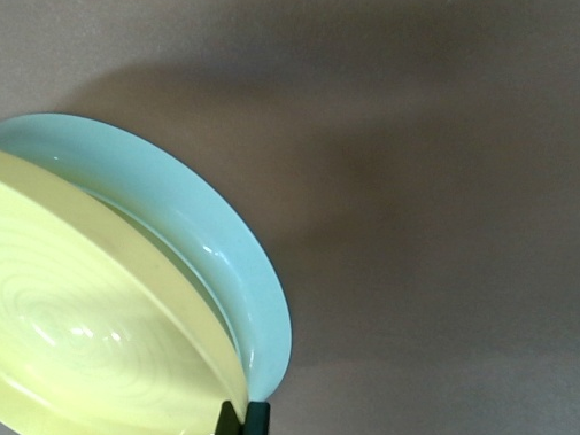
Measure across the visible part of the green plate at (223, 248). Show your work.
Physical size ≈ 13.9 cm
Opposite edges: (40, 113), (291, 350)
Size in the image = sqrt((291 - 40)^2 + (350 - 113)^2) = 345 px
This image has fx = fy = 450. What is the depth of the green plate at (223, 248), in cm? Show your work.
Depth = focal length * physical size / size in the image = 450 * 13.9 / 345 = 18.1 cm
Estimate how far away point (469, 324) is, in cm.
16.5
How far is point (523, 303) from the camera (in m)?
0.153
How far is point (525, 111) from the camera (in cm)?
12.1
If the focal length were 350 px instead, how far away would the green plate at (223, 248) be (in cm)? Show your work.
Depth = focal length * physical size / size in the image = 350 * 13.9 / 345 = 14.1 cm
